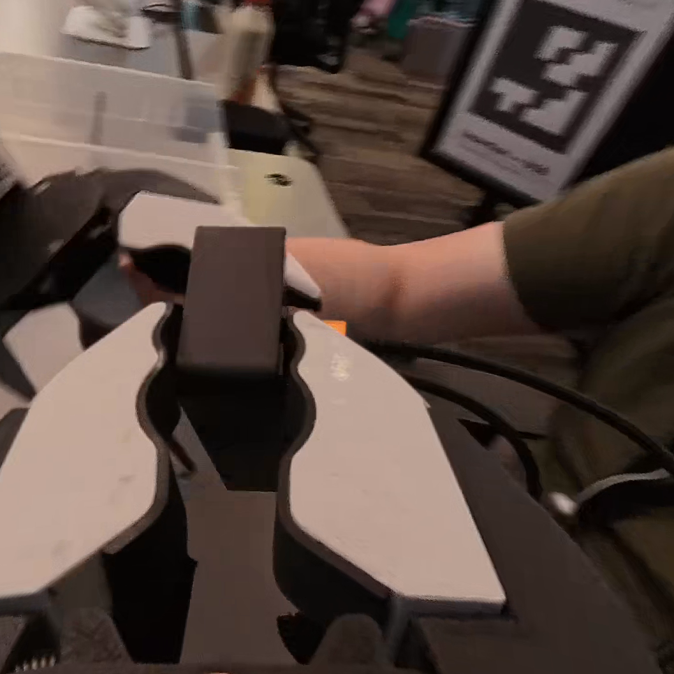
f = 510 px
Input: What depth does the camera see point (630, 340) at? (in inches) No need to be exact. Digits only.
Output: 17
Input: What depth does the camera see point (380, 175) at? (in inches) No need to be exact. Digits only.
Output: 104
Input: What depth does the camera see point (20, 313) at? (in inches) No need to be exact. Digits only.
Output: 7
Input: What depth does the camera see point (480, 233) at? (in inches) No need to be exact. Digits only.
Output: 18
Input: What depth does the camera see point (444, 118) at? (in inches) No need to be exact. Digits only.
Output: 34
Input: What depth does the camera see point (398, 443) at? (in inches) No need to be exact. Digits only.
Output: 3
Input: If you stretched a string from point (480, 233) straight to point (398, 443), how long would it be? (in inches) No need to be exact. Digits only.
Output: 15
